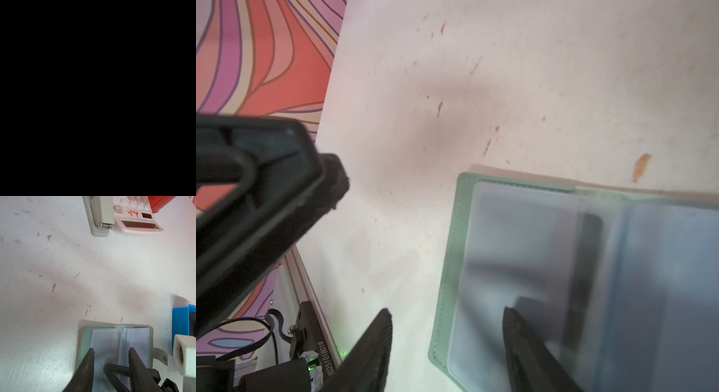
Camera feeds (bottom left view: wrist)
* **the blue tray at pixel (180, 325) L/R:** Right
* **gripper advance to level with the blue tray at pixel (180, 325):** 14.1 centimetres
